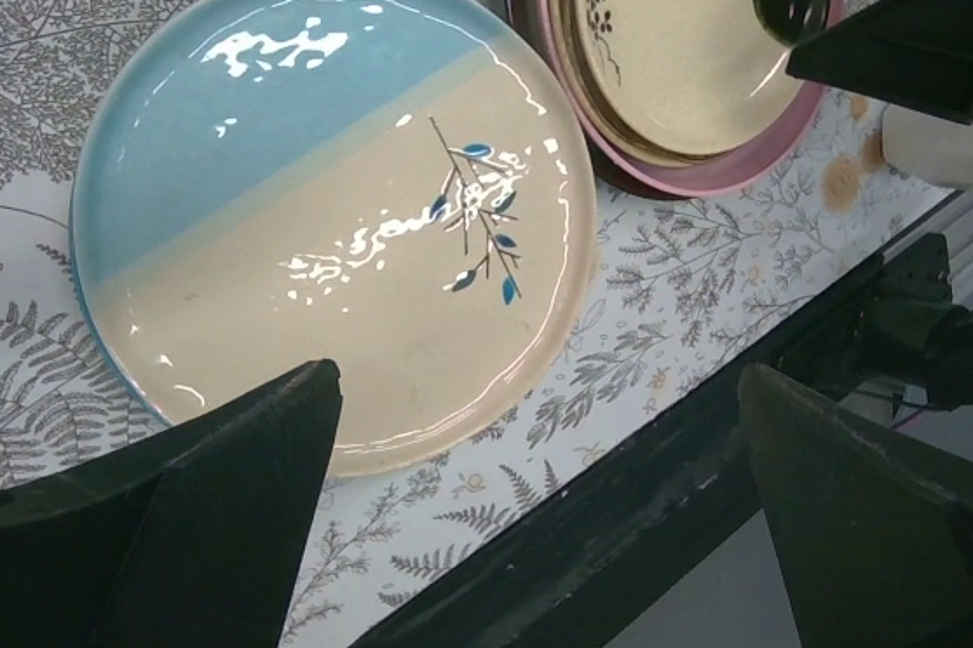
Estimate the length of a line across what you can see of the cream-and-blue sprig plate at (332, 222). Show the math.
Actual span ≈ 20.8 cm
Opposite edges: (90, 130), (580, 296)
Span in pixels = √((580 - 90)² + (296 - 130)²) = 517 px
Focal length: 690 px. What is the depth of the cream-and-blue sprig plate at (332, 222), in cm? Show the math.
Depth = focal length · actual span / span in pixels = 690 · 20.8 / 517 = 27.8 cm
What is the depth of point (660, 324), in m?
0.409
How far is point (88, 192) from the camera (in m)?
0.229
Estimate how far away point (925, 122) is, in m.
0.446
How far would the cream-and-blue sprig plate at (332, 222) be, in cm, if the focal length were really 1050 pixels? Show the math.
Depth = focal length · actual span / span in pixels = 1050 · 20.8 / 517 = 42.2 cm
